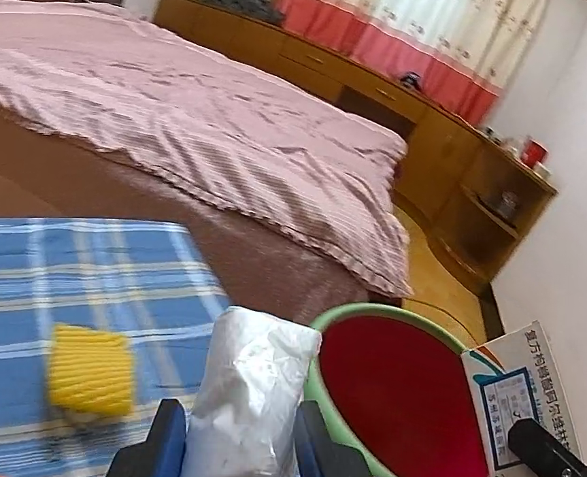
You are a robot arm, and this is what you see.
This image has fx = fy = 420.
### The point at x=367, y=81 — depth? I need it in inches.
The camera is 112.8 in from the point at x=367, y=81.

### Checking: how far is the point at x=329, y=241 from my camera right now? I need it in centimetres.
Depth: 76.5 cm.

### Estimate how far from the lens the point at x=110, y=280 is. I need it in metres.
The point at x=110, y=280 sits about 0.337 m away.

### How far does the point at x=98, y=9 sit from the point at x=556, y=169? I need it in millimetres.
The distance is about 2778 mm.

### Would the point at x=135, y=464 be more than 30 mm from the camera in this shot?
Yep

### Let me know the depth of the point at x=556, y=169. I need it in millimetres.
Looks like 2112 mm.

